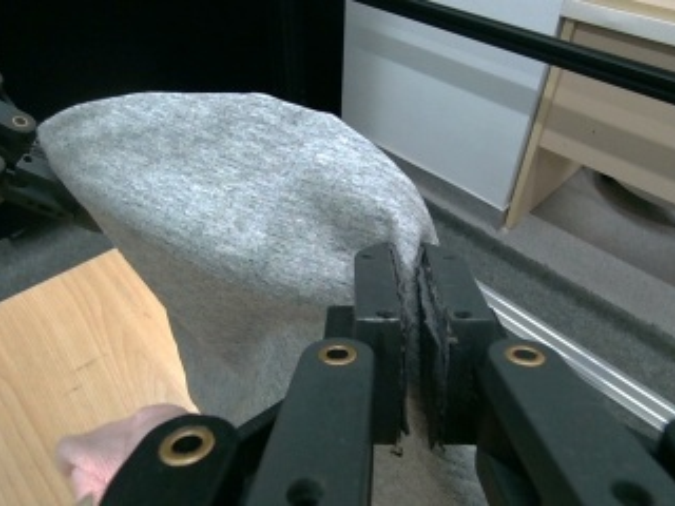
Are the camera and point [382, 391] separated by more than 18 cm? No.
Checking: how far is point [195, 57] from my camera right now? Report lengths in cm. 134.9 cm.
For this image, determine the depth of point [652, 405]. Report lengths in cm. The camera is 103.2 cm from point [652, 405].
